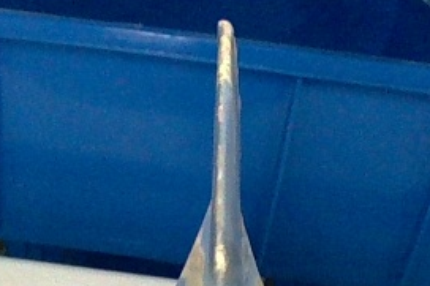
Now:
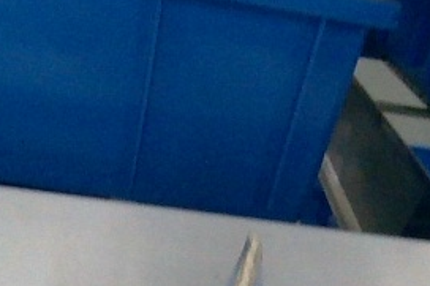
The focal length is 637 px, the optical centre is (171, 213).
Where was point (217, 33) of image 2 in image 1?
[355, 117]
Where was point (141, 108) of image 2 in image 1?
[274, 189]
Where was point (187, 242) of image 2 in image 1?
out of view
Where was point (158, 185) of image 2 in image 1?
[288, 262]
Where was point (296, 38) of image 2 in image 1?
out of view
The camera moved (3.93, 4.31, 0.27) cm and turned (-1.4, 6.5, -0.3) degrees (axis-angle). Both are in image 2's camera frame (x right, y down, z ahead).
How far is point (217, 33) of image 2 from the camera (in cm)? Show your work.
In image 1: (355, 117)
Lens distortion: small
With the camera's turn undone = (355, 117) rotated by (1.4, -6.5, 0.3) degrees = (280, 104)
Disparity in y = 104 - 33 = 71 px
Pixels from centre = 104 - 213 = -109 px
Depth = (focal length * move down - pixels from centre * move ahead) / disparity = (637 * 4.31 - (-109) * 0.27) / 71 = (2745.47 - (-29.43)) / 71 = 2774.9 / 71 = 39.1 cm
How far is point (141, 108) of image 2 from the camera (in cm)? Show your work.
In image 1: (274, 189)
Lens distortion: small
With the camera's turn undone = (274, 189) rotated by (1.4, -6.5, 0.3) degrees = (201, 174)
Disparity in y = 174 - 108 = 66 px
Pixels from centre = 174 - 213 = -39 px
Depth = (focal length * move down - pixels from centre * move ahead) / disparity = (637 * 4.31 - (-39) * 0.27) / 66 = (2745.47 - (-10.53)) / 66 = 2756 / 66 = 41.8 cm
